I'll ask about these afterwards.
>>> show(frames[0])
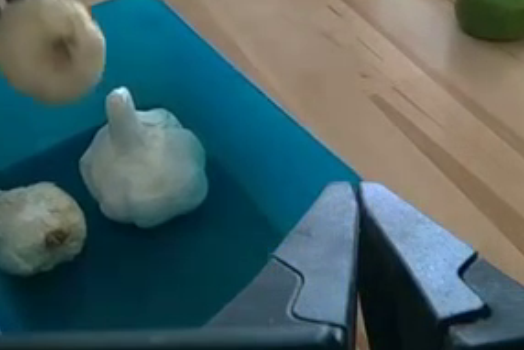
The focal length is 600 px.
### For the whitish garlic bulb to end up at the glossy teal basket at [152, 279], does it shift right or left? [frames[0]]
Right.

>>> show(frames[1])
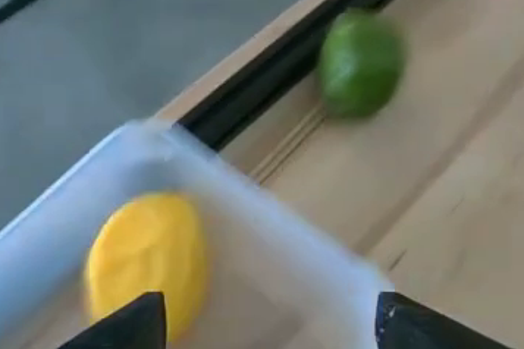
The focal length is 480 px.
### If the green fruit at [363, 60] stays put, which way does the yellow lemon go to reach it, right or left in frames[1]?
Right.

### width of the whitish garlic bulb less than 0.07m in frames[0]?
Yes.

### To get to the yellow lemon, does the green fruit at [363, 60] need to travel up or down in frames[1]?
Down.

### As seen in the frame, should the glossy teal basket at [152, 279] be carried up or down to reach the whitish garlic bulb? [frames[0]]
Up.

